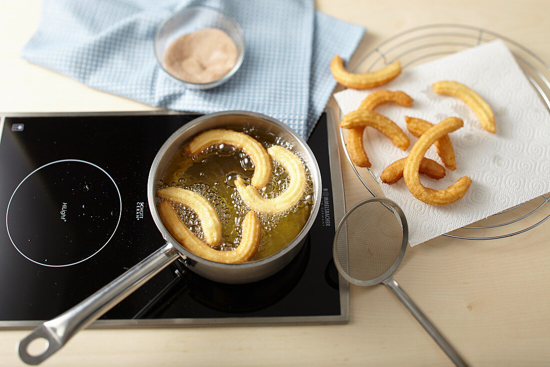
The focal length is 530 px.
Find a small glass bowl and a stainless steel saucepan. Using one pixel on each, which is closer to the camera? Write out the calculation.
Small glass bowl: at (196, 24), depth ≈ 83.3 cm
Stainless steel saucepan: at (172, 247), depth ≈ 56.9 cm
Compare the depths: 56.9 < 83.3
Answer: stainless steel saucepan
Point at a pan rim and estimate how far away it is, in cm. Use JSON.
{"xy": [242, 265], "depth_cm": 56.3}
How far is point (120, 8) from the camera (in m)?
0.838
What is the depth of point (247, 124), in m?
0.678
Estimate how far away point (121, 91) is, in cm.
78.0
